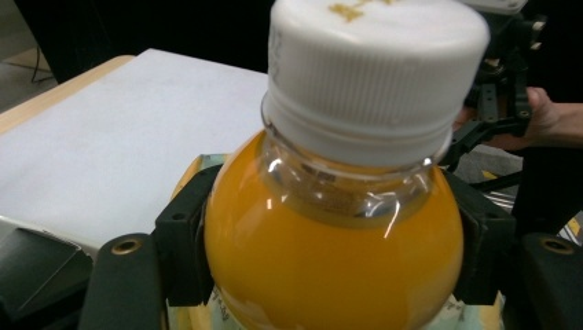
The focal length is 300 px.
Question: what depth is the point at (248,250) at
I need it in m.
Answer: ~0.061 m

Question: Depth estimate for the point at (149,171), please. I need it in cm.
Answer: ~32.3 cm

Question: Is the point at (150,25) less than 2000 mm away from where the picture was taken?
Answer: yes

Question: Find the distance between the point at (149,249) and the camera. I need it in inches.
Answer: ~2.5 in

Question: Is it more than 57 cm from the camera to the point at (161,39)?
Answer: yes

